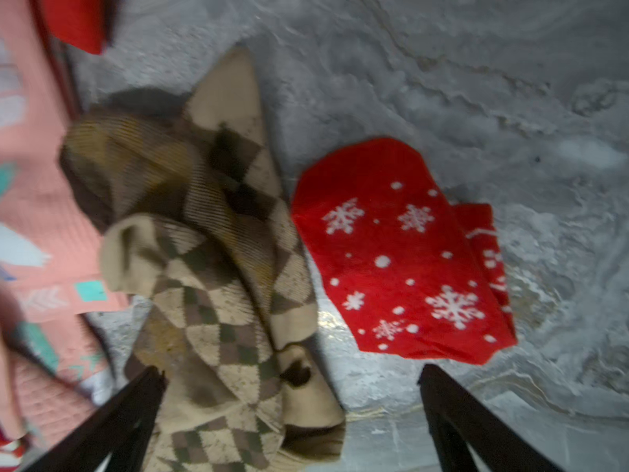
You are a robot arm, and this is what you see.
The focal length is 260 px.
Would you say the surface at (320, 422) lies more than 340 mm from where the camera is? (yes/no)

No

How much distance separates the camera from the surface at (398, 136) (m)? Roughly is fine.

Approximately 0.16 m

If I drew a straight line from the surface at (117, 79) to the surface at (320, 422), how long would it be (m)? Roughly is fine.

Approximately 0.25 m

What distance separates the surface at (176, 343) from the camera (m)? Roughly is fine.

Approximately 0.17 m

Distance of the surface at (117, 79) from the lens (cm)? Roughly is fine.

Approximately 16 cm

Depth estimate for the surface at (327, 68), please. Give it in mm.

Approximately 154 mm

